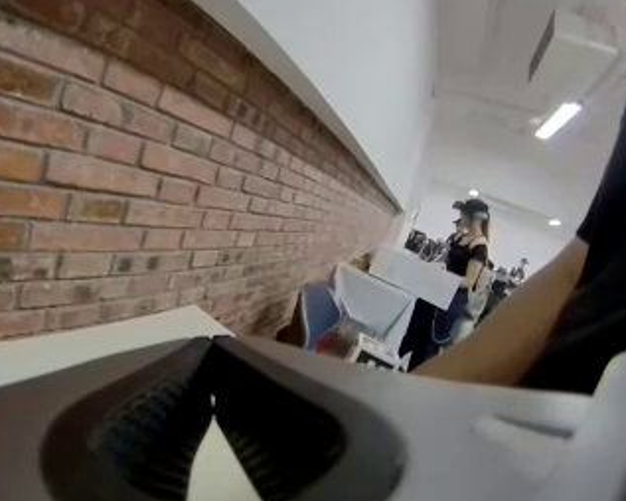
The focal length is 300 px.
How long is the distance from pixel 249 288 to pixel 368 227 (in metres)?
2.076

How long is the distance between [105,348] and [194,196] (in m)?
0.395

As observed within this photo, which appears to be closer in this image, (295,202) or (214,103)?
(214,103)

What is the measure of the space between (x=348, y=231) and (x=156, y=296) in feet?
5.808

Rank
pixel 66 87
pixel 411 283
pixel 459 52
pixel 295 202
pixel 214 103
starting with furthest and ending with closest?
1. pixel 459 52
2. pixel 411 283
3. pixel 295 202
4. pixel 214 103
5. pixel 66 87

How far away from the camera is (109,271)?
0.507 m

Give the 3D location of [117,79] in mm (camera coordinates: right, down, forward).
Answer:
(-300, -277, 354)

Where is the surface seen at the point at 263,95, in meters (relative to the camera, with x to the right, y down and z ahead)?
(-0.113, -0.419, 0.736)

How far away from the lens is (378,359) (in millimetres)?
436

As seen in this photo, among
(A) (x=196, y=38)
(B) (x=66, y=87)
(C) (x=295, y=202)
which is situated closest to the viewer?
(B) (x=66, y=87)

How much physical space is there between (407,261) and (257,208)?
166.8cm

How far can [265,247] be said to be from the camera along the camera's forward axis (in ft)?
3.672

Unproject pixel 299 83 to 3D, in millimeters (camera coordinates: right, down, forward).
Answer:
(-13, -411, 683)

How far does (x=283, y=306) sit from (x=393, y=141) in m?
1.232

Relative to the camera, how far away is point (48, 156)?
305 millimetres

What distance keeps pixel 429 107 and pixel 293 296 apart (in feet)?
10.031

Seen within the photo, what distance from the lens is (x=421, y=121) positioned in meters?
3.150

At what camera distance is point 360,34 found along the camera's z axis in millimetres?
820

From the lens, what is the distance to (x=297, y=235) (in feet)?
4.479

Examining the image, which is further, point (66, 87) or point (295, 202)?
point (295, 202)

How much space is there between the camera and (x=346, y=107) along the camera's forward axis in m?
0.913

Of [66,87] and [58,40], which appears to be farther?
[66,87]

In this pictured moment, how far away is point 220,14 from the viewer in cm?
39.9
